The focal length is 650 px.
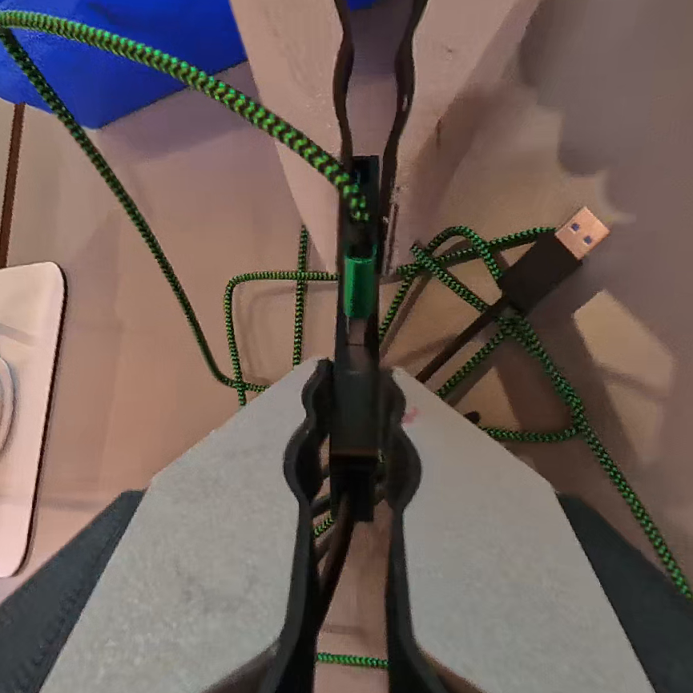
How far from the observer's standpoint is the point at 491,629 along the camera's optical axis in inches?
2.77

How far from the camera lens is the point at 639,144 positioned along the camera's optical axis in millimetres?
226

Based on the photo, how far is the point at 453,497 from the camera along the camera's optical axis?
9.1cm

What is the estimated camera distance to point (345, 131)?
0.437 ft

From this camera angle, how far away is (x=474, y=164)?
0.267 meters

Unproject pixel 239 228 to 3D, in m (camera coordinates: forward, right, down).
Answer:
(0.354, -0.056, -0.059)

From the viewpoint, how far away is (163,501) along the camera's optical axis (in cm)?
9.1

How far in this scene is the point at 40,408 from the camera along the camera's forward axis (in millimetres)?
449

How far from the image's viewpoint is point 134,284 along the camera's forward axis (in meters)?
0.410

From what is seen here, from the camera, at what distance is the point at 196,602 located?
0.074 meters
